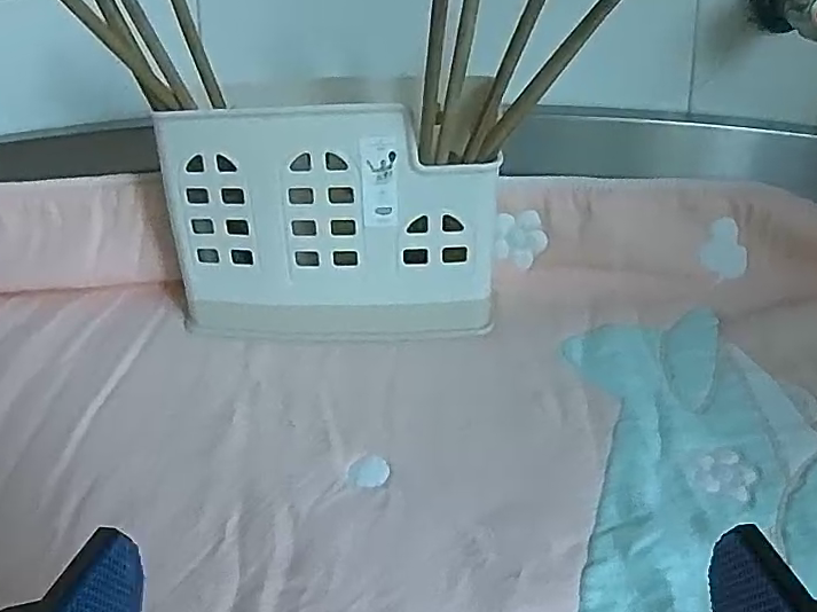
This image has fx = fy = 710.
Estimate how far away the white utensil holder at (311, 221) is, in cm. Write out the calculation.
Physical size ≈ 18.9 cm
Edges: (172, 226), (495, 217)
Apparent size = √((495 - 172)² + (226 - 217)²) = 323 px
Distance from the camera = focal length · physical size / apparent size = 710 · 18.9 / 323 = 41.5 cm
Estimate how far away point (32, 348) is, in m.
0.415
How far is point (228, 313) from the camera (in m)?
0.424
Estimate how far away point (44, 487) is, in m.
0.310
